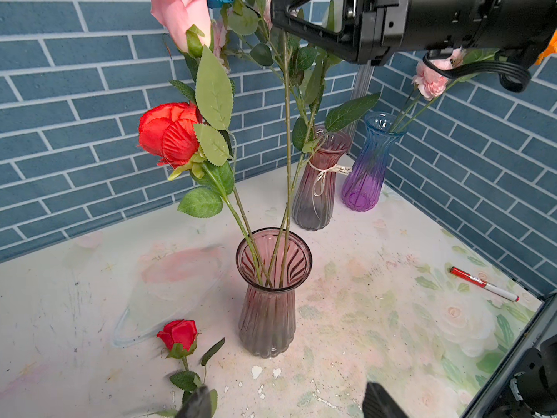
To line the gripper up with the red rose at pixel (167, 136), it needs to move 4.5 inches left.
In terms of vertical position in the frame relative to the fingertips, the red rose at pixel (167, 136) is further up.
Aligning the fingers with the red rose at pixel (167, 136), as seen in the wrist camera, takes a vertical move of 2.5 inches up.
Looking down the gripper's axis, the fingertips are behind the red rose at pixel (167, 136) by 8.3 inches.
